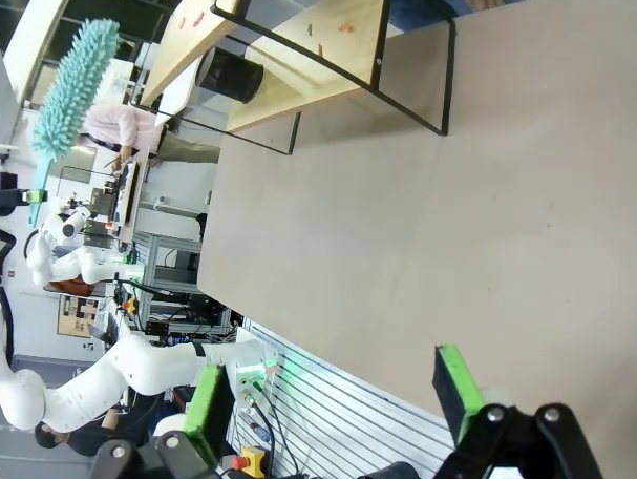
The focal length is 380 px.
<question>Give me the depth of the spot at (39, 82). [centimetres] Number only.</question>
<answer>388</answer>
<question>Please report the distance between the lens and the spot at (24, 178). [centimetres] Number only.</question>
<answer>422</answer>
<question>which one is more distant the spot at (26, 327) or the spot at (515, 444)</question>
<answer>spot at (26, 327)</answer>
